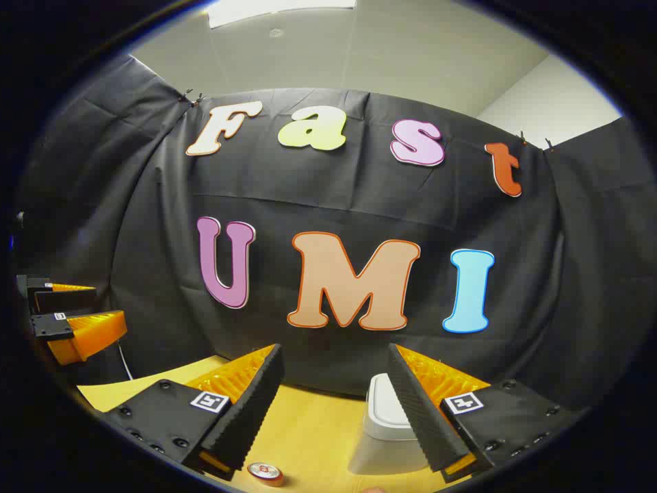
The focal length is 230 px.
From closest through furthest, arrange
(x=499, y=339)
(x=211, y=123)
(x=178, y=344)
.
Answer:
(x=499, y=339) → (x=178, y=344) → (x=211, y=123)

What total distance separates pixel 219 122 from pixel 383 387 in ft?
3.520

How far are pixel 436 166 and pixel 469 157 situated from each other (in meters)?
0.181

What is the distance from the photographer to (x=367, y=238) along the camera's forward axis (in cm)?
59.4

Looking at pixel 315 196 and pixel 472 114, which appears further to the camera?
pixel 472 114

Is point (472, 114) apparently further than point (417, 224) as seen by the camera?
Yes

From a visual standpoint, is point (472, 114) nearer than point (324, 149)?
No

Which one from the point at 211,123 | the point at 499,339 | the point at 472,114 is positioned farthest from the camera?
the point at 472,114

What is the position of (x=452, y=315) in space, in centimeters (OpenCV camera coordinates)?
(37.4, 23.7, 56.0)

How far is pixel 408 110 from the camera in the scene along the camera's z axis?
0.683m

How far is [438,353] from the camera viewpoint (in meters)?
0.537

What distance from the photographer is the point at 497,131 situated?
65.9 cm

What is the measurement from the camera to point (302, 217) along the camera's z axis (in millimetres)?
603

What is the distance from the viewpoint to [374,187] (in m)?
0.618

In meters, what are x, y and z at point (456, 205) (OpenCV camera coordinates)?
(0.412, -0.157, 0.613)

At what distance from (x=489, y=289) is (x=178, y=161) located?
3.872 ft

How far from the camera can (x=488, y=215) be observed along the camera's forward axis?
60.5 cm

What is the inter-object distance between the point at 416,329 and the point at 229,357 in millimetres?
649

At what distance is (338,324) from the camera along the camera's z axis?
58.3 cm

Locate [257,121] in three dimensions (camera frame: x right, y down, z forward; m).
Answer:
(-0.270, -0.527, 0.659)

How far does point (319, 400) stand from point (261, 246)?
610 millimetres

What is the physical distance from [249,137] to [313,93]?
0.353 metres

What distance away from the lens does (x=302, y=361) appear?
23.25 inches
